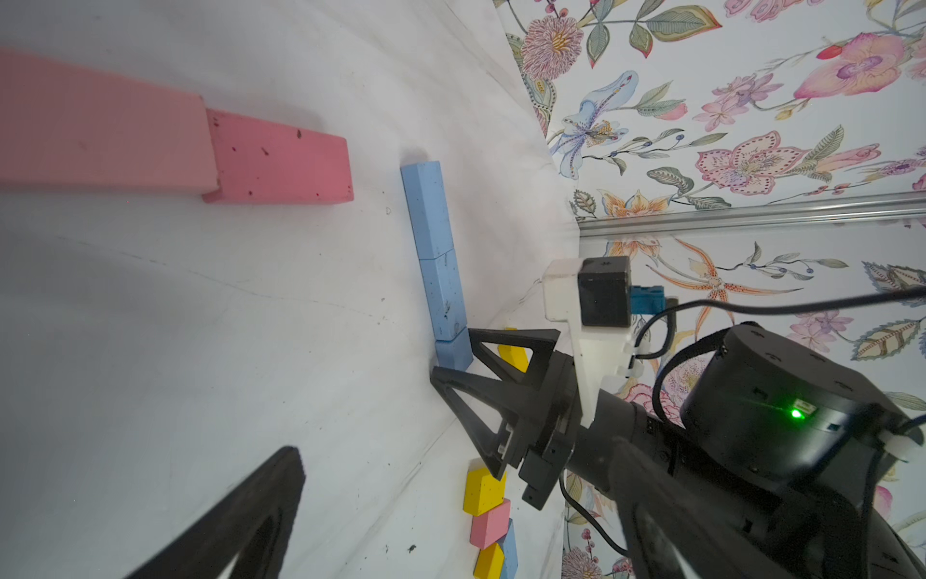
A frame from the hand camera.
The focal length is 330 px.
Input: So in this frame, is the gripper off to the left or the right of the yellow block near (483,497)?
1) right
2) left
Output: 2)
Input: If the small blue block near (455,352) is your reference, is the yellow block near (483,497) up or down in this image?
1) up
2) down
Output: 2)
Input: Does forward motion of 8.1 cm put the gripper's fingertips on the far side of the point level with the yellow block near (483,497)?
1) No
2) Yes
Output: 1)
